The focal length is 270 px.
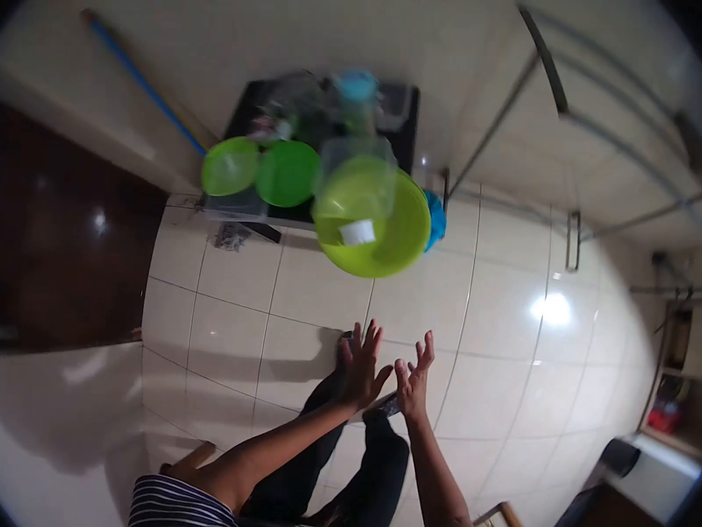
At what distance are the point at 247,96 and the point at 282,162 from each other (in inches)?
10.89

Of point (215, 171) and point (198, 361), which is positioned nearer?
point (215, 171)

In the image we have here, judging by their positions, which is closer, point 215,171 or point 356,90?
point 356,90

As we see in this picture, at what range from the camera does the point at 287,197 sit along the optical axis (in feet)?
1.814

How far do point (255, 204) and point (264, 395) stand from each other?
0.893 meters

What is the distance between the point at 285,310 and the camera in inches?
43.17

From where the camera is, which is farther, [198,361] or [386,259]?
[198,361]

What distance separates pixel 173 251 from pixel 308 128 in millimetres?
1061

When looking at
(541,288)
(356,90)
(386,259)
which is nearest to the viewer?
(356,90)

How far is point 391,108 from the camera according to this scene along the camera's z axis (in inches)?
23.69

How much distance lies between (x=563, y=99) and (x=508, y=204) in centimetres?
91.2

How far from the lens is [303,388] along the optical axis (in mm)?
1056

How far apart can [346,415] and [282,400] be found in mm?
787

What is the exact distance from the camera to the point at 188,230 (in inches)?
46.24

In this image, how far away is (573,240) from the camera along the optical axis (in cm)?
98.5

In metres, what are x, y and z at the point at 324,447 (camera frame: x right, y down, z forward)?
(-0.054, 0.404, 0.494)

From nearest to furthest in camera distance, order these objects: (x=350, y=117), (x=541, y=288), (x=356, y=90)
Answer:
(x=356, y=90) < (x=350, y=117) < (x=541, y=288)

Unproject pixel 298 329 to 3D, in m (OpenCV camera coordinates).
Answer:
(-0.218, 0.272, 1.082)

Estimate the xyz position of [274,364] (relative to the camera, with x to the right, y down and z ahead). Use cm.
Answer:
(-32.8, 43.1, 107.1)

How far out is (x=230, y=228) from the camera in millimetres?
1077

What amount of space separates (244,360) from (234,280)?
36.2cm

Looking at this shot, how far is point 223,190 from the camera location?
57.8 centimetres

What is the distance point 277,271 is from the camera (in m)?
1.119
